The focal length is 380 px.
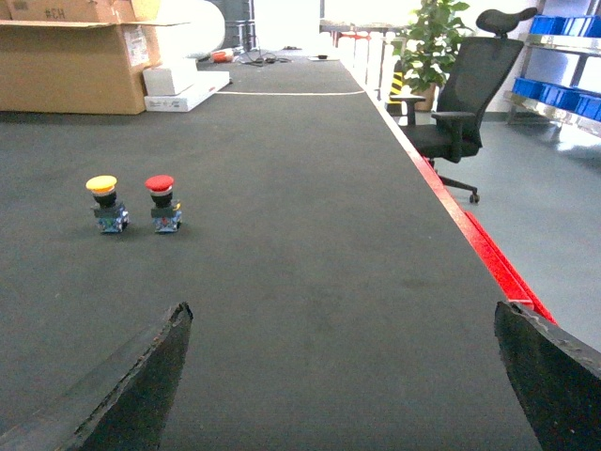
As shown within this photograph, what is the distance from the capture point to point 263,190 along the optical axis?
0.697 metres

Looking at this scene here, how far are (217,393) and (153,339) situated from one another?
279mm

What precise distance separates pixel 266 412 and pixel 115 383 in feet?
0.908

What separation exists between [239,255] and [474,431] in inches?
13.02

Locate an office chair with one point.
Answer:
[470, 93]

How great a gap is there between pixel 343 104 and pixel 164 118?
0.586 metres

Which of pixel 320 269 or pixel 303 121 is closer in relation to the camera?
pixel 320 269

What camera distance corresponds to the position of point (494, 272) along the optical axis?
485 mm

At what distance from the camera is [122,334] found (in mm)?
384

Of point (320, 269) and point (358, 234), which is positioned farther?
point (358, 234)

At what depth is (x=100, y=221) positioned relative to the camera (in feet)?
1.778

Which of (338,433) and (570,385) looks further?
(338,433)

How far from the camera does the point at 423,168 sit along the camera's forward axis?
80.9 centimetres

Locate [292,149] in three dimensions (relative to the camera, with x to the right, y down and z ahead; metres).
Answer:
(-0.036, -0.200, 0.899)

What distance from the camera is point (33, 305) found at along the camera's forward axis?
41.9 centimetres

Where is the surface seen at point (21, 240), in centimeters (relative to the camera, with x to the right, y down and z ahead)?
(-40.7, 0.9, 53.3)

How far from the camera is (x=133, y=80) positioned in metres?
1.111

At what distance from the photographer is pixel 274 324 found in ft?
1.306
